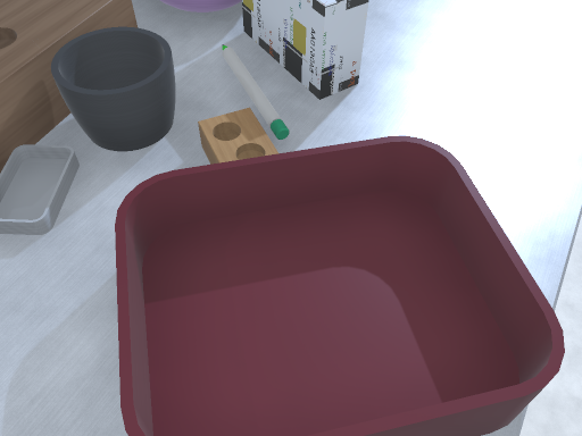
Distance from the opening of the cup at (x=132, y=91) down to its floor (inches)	2.0 inches
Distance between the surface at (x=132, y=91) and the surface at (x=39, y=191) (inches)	3.6 inches
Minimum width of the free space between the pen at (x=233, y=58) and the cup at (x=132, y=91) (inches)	2.2 inches
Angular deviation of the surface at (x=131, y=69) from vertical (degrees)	9 deg
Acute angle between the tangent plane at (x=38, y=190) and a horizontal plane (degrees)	0 deg
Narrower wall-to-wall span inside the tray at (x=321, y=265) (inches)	6.0 inches
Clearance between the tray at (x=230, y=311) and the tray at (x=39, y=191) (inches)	2.4 inches
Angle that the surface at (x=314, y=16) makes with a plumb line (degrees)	0 deg
